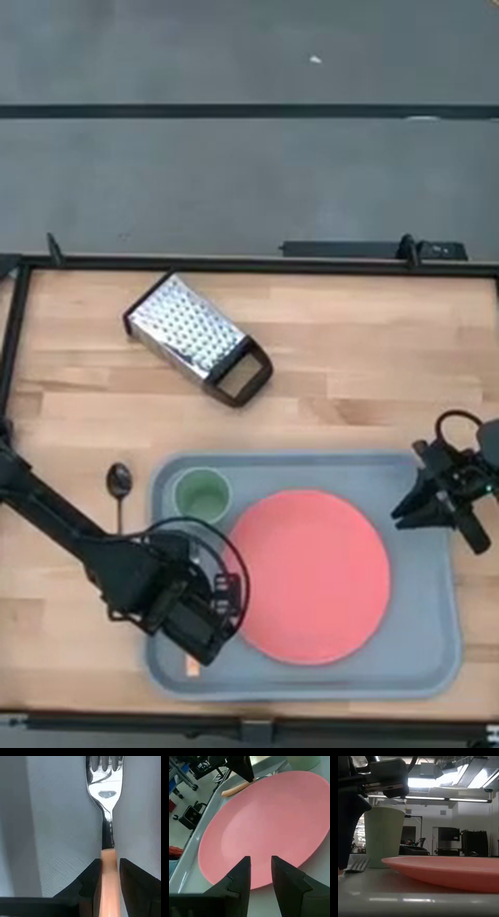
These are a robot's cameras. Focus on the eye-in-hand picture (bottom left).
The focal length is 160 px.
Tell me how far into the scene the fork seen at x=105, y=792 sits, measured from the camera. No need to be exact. 0.10 metres
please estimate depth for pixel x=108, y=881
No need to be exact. 0.11 metres
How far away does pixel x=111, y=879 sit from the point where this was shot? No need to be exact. 0.11 metres
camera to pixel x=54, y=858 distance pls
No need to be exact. 0.12 metres
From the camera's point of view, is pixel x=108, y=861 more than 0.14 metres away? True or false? False
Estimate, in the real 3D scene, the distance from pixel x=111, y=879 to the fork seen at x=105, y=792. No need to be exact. 0.06 metres
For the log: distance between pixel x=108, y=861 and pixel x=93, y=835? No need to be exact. 0.02 metres
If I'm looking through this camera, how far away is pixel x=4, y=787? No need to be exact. 0.09 metres
